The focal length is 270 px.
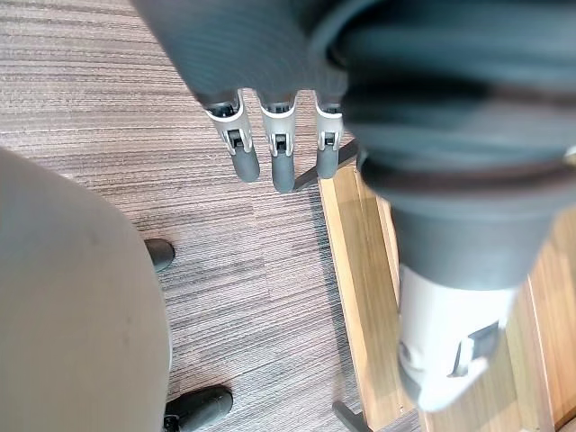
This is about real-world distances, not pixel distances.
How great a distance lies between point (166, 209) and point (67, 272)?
429 mm

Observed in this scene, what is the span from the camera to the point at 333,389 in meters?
0.644

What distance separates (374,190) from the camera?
0.221ft

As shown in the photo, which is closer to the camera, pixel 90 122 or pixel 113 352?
pixel 113 352

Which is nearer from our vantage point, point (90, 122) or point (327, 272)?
point (90, 122)

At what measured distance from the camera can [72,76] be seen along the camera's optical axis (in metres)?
0.479

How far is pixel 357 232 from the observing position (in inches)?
22.32

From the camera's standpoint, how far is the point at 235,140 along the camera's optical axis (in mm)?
135

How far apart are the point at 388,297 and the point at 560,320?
338 millimetres

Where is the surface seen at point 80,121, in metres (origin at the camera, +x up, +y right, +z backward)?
(0.176, -0.375, -0.479)

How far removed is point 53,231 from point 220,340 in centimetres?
48.5

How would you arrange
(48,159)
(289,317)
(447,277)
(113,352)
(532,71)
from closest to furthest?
1. (532,71)
2. (447,277)
3. (113,352)
4. (48,159)
5. (289,317)

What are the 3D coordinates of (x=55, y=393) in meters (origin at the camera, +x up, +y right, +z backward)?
(-0.063, -0.087, -0.098)

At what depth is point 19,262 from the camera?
105 mm

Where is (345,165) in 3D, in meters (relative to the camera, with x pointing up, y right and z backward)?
(0.097, 0.084, -0.456)

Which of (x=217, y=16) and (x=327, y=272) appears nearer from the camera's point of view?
(x=217, y=16)

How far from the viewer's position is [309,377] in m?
0.622

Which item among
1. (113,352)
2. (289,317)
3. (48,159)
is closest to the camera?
(113,352)

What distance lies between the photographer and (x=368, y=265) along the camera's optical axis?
57.0cm

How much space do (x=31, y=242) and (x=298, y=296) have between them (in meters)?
0.552

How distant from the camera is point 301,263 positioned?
25.03 inches

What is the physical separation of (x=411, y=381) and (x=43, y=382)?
0.130 metres
